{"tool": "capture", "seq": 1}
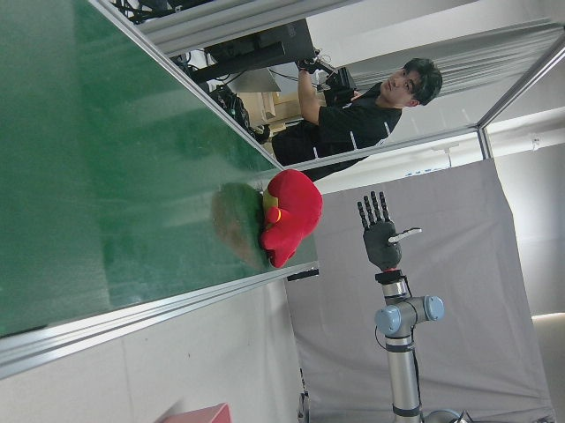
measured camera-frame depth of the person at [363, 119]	1874 mm.
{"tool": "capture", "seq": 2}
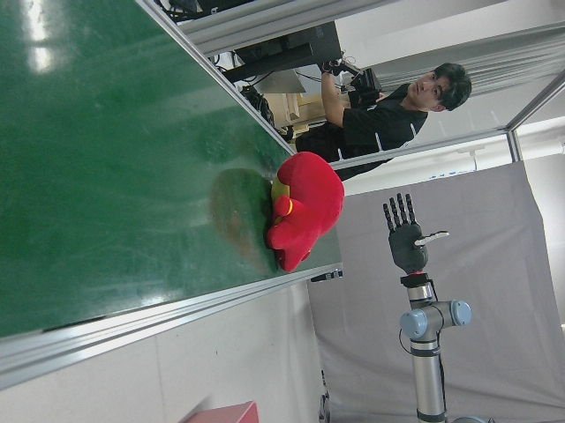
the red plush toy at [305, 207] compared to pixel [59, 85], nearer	Pixel [59, 85].
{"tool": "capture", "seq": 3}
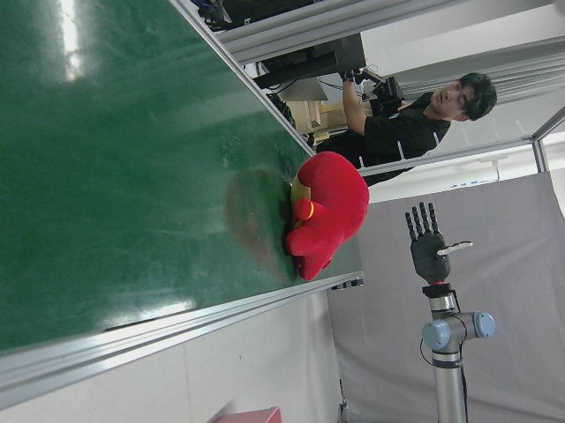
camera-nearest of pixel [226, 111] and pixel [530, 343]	Pixel [226, 111].
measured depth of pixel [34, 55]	187 mm.
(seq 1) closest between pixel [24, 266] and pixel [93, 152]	Pixel [24, 266].
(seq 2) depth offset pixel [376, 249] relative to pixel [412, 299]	395 mm.
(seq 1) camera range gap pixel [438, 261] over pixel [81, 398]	1119 mm.
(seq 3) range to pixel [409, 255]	1663 mm.
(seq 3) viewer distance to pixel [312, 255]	564 mm.
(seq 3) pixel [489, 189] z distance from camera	1590 mm.
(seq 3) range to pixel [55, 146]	189 mm.
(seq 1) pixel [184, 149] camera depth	467 mm.
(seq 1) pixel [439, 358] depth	1604 mm.
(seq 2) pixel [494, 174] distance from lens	1584 mm.
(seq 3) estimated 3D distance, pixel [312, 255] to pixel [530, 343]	1345 mm.
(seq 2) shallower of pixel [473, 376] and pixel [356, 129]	Pixel [473, 376].
